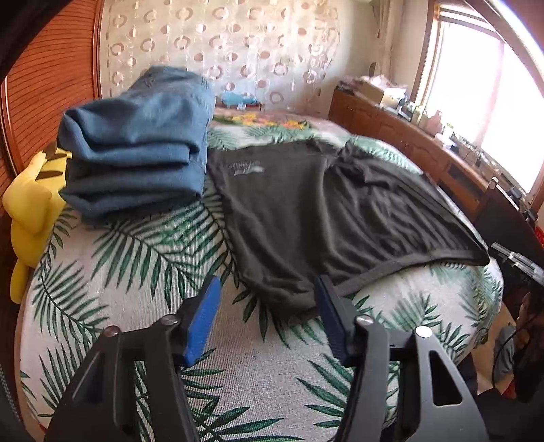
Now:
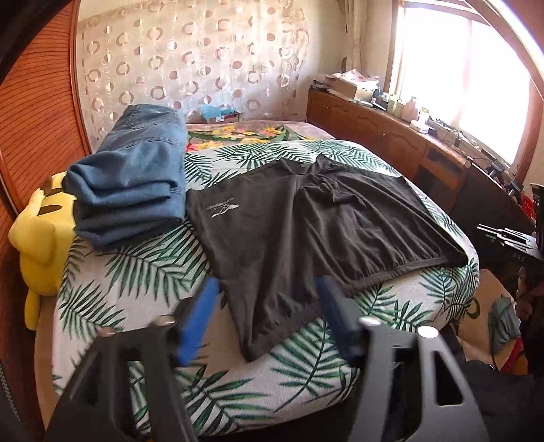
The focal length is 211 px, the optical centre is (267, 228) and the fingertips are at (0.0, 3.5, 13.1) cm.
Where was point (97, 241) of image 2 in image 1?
[86, 210]
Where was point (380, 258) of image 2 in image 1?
[413, 241]
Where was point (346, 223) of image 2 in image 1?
[379, 203]
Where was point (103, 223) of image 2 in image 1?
[98, 187]
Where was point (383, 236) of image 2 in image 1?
[413, 222]
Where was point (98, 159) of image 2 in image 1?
[103, 107]
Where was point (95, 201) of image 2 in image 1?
[89, 156]
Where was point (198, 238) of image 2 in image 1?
[217, 219]
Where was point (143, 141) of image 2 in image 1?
[164, 93]
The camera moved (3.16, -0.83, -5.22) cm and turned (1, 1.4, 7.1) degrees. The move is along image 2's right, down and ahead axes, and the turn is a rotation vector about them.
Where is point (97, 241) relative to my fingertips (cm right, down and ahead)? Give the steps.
Same point in image 1: (86, 210)
Lens distortion: too large to triangulate
Depth ~ 18.0 cm
Right of the camera ~ -19.3 cm
Down from the camera ~ 1.4 cm
From the fingertips = (right, down, depth) - fingertips = (-19.3, 1.4, 18.0) - (0.0, 3.5, 13.1) = (-19.3, -2.1, 4.9) cm
Between the fingers? no
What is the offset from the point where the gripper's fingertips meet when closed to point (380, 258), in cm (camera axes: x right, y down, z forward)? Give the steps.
Same point in image 1: (413, 241)
Lens distortion: too large to triangulate
Depth ~ 22.4 cm
Right of the camera ~ 13.6 cm
Down from the camera ~ 3.6 cm
From the fingertips = (right, down, depth) - fingertips = (13.6, 3.6, 22.4) - (0.0, 3.5, 13.1) = (13.6, 0.1, 9.3) cm
Between the fingers? no
